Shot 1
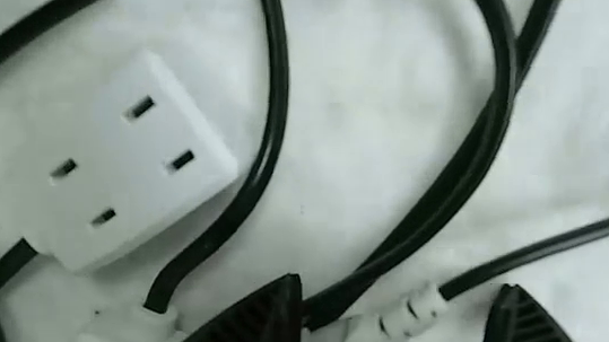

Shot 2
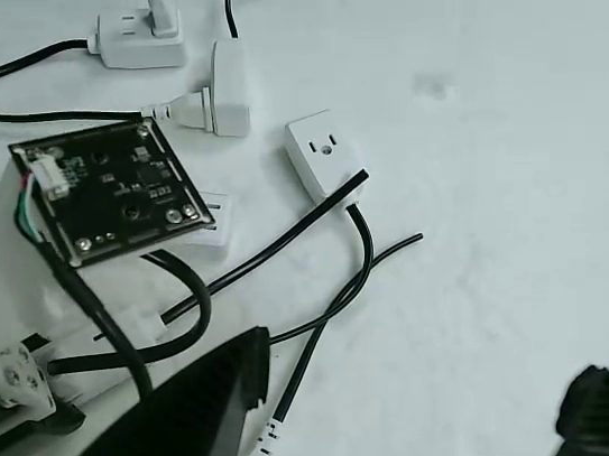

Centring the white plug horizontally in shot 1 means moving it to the right.
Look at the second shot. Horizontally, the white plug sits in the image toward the left.
